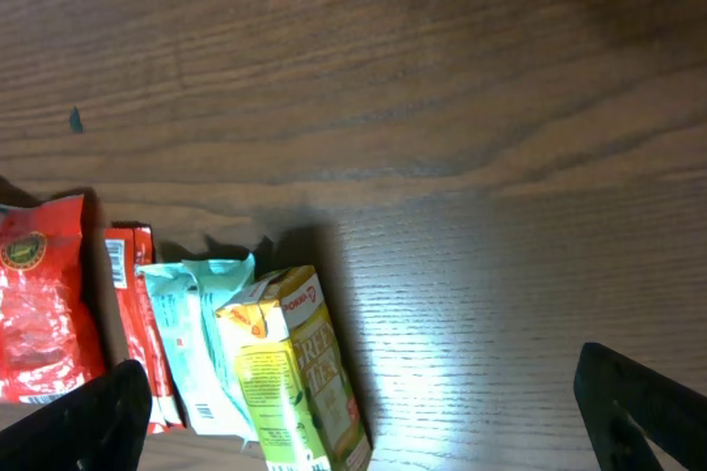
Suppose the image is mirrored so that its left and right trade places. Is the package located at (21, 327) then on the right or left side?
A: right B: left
A
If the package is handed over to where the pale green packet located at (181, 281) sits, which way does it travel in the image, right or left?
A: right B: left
A
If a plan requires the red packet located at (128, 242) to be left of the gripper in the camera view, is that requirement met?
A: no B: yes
B
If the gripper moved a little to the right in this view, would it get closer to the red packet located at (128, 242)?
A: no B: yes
A
